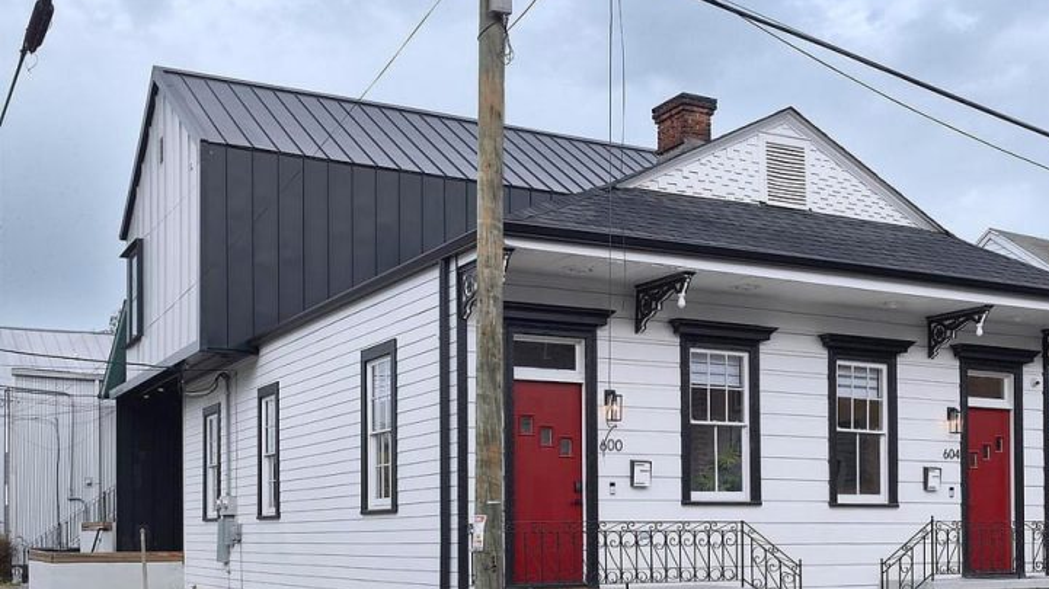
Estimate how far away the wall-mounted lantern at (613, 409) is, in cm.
1448.4
